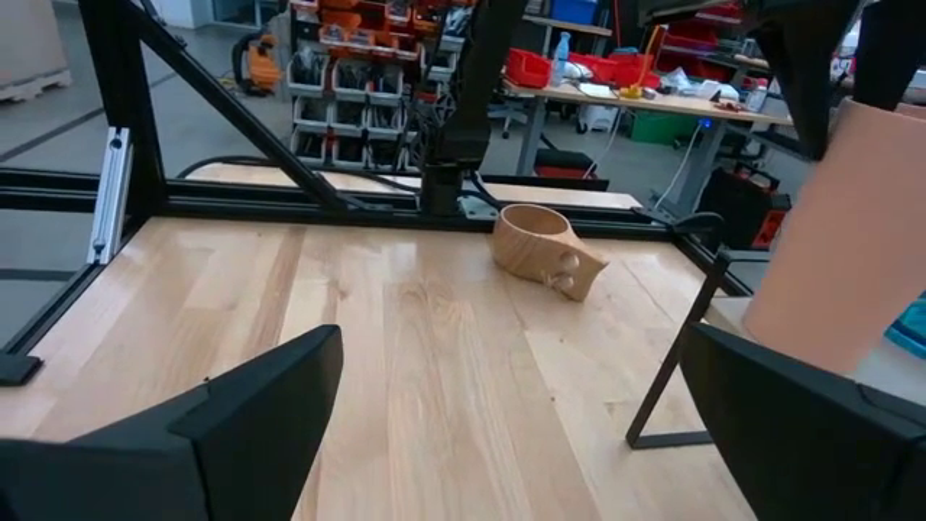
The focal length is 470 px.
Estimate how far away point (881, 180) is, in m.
0.21
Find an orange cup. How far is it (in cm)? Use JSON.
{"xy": [831, 238], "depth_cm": 22.7}
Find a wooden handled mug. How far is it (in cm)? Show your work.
Pixel: (547, 248)
Edge pixels: (495, 226), (601, 271)
Apparent size = sqrt((601 - 495)^2 + (271 - 226)^2) = 115 px
True size ≈ 13.4 cm
Distance from the camera = focal length * true size / apparent size = 470 * 13.4 / 115 = 54.8 cm
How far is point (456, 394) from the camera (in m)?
0.39
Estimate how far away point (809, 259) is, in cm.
23.7
